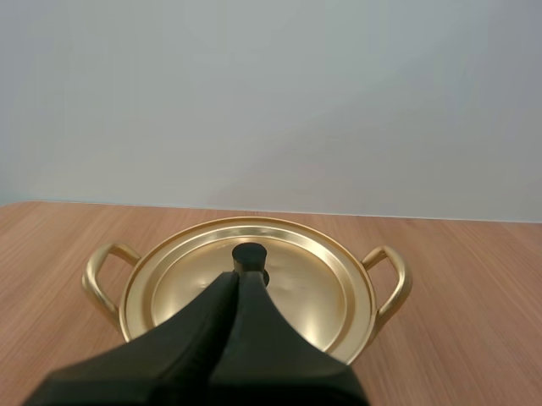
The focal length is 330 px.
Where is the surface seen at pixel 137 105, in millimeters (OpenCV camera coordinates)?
(-162, -113, 380)

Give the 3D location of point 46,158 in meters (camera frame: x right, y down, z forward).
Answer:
(-0.295, -0.056, 0.417)

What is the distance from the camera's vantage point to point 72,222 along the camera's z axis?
40.6cm

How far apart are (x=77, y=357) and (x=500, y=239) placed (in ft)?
1.56

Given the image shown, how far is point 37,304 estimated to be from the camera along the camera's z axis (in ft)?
0.95

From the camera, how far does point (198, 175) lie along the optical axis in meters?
0.43

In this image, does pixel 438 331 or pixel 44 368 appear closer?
pixel 44 368

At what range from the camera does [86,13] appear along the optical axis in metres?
0.33

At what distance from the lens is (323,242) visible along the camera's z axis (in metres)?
0.27

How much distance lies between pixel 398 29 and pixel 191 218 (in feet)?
1.05

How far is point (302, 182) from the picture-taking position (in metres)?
0.43

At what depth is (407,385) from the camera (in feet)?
0.79

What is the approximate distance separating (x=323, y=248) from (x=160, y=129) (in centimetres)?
25.3

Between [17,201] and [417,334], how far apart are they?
1.670ft

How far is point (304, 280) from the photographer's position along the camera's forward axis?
23.6cm

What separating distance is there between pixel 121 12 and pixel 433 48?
12.83 inches

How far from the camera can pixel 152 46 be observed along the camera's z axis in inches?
13.65

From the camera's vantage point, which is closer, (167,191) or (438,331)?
(438,331)

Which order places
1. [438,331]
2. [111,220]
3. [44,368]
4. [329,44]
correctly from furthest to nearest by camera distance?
[111,220] → [329,44] → [438,331] → [44,368]

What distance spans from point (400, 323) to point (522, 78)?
0.31m

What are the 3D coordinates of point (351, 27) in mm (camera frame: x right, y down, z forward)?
(77, -180, 337)

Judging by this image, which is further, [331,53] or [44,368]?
[331,53]

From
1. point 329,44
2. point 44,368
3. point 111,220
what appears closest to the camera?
point 44,368
